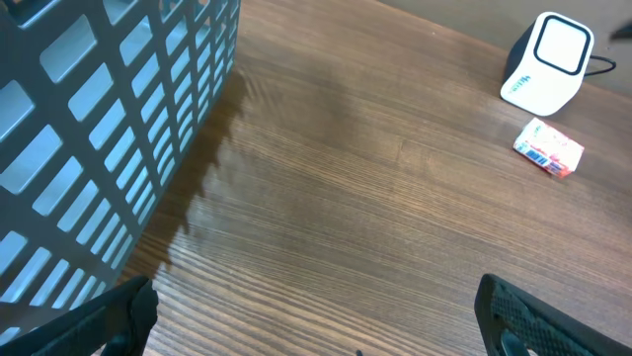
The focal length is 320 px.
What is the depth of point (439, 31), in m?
0.547
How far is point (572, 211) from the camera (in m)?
0.410
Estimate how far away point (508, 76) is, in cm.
48.5
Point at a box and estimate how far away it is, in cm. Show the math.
Pixel: (548, 148)
Edges: (538, 165), (559, 132)
Apparent size = √((559 - 538)² + (165 - 132)²) = 39 px
Physical size ≈ 5.3 cm
Depth = focal length · physical size / apparent size = 320 · 5.3 / 39 = 43.5 cm
